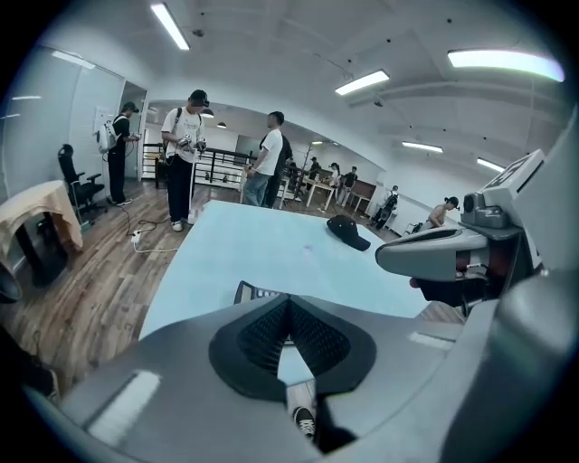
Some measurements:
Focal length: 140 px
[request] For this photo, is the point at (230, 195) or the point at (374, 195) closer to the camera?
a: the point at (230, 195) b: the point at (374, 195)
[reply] a
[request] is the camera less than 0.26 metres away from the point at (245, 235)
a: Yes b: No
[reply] b
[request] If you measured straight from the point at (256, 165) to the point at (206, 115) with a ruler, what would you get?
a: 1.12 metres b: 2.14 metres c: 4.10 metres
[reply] c
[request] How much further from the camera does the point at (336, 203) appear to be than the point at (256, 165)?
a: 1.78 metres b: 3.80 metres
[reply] b
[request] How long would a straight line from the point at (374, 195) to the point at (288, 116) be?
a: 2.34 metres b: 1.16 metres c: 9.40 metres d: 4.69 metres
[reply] d
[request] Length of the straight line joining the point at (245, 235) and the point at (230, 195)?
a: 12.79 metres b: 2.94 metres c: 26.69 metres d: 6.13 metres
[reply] b
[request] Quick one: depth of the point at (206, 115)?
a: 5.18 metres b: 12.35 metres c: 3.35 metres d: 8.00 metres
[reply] c
